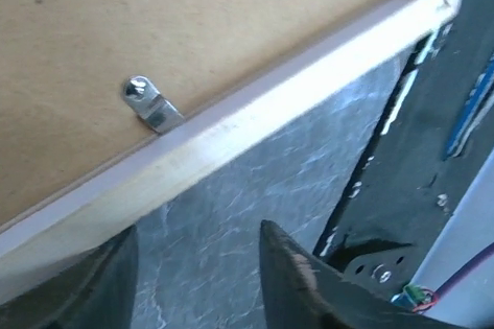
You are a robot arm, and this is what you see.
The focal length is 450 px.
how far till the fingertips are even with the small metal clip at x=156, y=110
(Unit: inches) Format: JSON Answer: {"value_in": 0.8}
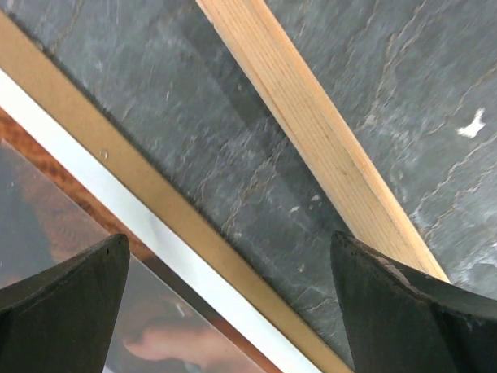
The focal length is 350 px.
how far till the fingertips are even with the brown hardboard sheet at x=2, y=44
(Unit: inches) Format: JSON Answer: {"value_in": 3.6}
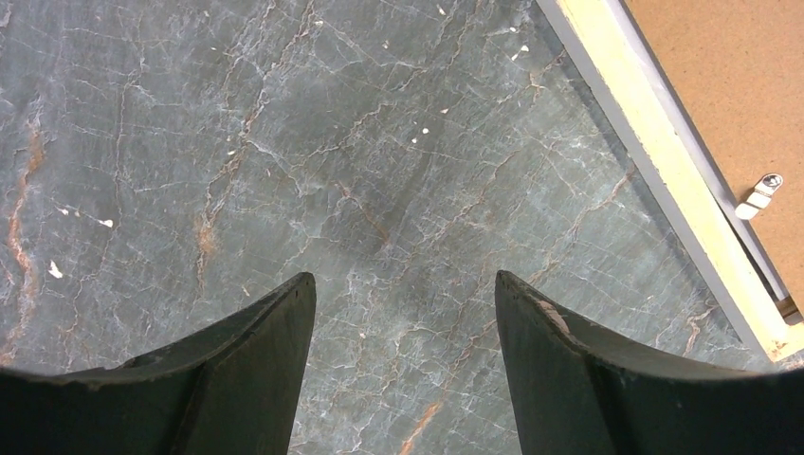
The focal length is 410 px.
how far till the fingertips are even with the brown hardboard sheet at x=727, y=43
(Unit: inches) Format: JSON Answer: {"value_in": 3.7}
